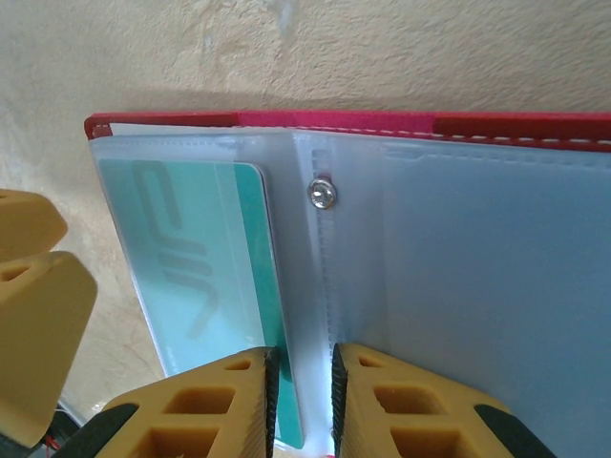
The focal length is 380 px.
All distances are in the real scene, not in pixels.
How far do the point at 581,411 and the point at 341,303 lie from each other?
0.150 ft

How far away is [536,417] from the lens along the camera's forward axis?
0.068m

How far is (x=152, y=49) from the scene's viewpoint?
0.094 metres

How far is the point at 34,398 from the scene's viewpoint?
8.1 centimetres

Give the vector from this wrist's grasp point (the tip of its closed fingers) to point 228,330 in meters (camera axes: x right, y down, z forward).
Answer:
(-0.021, -0.006, 0.007)

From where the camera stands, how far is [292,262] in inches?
3.29

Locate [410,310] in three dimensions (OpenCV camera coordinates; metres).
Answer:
(0.021, 0.016, 0.072)

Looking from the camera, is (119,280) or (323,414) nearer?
(323,414)

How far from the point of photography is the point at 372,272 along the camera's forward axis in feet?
0.243

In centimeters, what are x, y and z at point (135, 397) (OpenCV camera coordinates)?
(-3.0, 3.0, 6.6)

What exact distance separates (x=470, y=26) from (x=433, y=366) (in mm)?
61

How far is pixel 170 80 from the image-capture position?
0.094m

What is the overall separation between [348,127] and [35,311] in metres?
0.079

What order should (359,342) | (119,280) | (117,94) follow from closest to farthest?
1. (359,342)
2. (117,94)
3. (119,280)

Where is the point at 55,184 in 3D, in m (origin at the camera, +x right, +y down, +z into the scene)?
(-0.105, -0.018, 0.158)

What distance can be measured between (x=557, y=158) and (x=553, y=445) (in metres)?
0.054

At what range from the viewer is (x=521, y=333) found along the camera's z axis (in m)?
0.062

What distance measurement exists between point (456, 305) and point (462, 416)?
0.058ft

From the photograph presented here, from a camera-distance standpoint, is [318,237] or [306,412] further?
[306,412]

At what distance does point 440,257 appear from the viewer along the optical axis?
6.4 centimetres

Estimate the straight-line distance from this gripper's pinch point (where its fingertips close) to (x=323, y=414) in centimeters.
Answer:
1.7

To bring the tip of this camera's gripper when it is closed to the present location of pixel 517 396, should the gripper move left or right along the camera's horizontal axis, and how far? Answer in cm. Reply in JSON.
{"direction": "right", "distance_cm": 3.8}

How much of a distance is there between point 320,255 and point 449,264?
2.7cm

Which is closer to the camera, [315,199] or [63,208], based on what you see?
[315,199]

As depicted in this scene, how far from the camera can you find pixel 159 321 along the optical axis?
0.116 metres

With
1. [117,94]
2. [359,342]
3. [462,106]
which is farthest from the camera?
[117,94]

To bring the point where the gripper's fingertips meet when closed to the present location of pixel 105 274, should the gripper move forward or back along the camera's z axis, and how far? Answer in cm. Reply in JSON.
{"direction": "forward", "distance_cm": 7.1}
